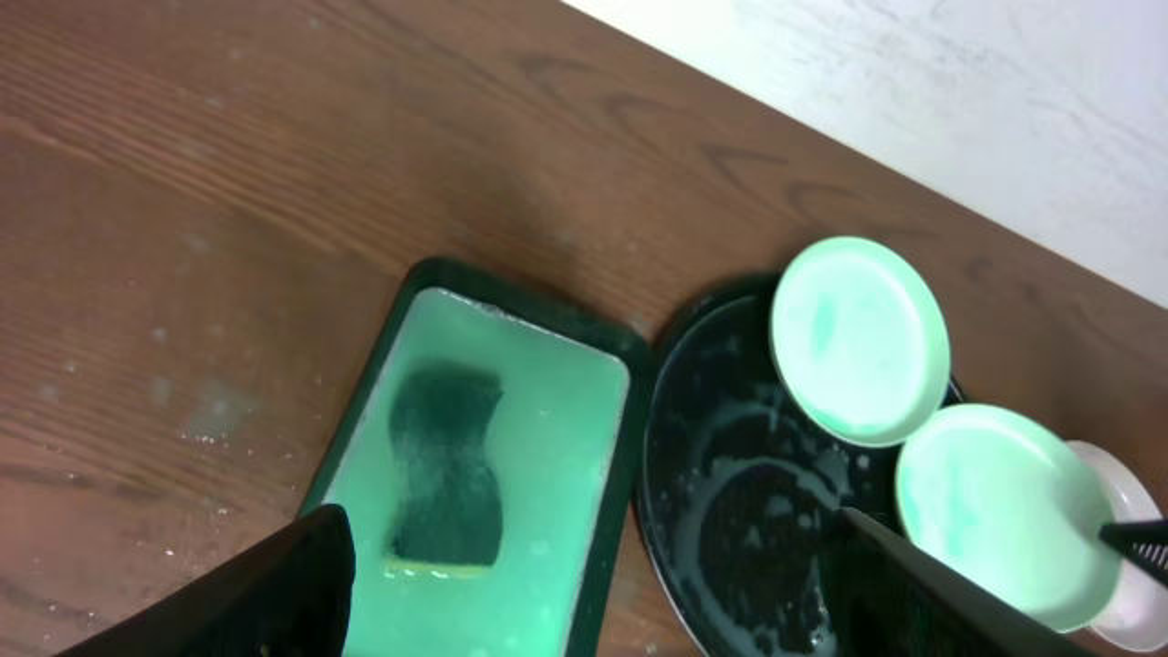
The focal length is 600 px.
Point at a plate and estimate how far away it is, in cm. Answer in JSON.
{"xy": [1004, 508], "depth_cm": 52.4}
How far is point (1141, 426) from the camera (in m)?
0.655
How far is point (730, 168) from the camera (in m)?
0.581
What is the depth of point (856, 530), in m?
0.086
